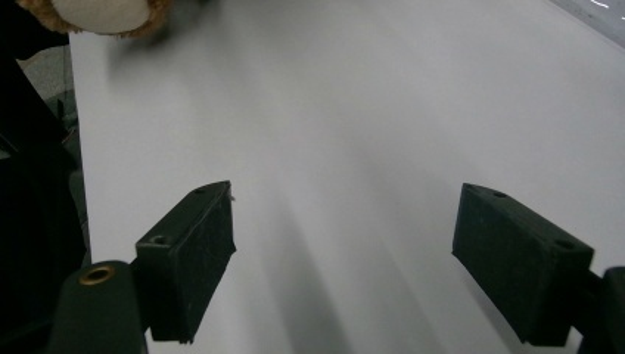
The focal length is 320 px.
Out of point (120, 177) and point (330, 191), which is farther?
point (120, 177)

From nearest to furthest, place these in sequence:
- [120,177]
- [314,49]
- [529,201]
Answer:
[529,201]
[120,177]
[314,49]

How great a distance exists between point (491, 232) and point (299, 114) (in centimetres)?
12.3

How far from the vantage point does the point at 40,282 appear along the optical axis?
0.697 feet

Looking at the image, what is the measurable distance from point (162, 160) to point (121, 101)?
0.064m

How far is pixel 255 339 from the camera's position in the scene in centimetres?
12.4

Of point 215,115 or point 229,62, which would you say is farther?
point 229,62

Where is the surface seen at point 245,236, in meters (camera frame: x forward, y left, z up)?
(0.146, 0.030, -0.027)

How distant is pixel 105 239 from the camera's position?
155 millimetres

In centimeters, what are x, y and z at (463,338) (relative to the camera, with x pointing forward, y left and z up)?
(11.5, -5.5, -5.8)

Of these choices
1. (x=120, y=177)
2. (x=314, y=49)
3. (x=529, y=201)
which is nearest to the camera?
(x=529, y=201)

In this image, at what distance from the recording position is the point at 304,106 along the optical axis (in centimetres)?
18.1

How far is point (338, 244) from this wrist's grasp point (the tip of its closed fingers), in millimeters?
35

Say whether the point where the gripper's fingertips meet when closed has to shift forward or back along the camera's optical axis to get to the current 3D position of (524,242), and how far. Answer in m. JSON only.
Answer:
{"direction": "back", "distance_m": 0.045}

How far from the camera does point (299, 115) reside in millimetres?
178

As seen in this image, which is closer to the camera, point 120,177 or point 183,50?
point 120,177

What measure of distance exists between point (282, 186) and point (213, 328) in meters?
0.068

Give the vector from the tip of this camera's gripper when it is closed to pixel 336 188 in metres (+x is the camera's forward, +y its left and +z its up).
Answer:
(0.040, -0.003, 0.001)

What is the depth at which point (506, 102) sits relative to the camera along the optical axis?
164mm

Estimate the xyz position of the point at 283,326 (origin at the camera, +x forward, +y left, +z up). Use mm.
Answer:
(125, 11, -59)

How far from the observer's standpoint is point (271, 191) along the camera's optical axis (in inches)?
6.16

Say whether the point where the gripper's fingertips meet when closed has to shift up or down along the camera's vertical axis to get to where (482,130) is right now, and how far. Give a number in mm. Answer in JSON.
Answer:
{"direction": "up", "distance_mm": 29}

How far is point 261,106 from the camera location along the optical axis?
18.6cm

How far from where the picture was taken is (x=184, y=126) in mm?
186

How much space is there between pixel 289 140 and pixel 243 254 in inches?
2.49

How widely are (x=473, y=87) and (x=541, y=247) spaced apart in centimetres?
13.2

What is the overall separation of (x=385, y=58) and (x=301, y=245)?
0.123 meters
